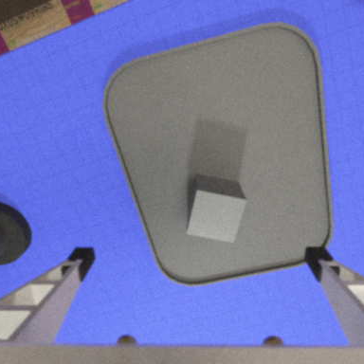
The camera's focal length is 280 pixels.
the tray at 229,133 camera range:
13.0 inches
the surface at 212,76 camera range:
12.2 inches
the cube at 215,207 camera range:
12.0 inches
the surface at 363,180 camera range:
13.7 inches
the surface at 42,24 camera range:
38.8 inches
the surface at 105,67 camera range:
12.3 inches
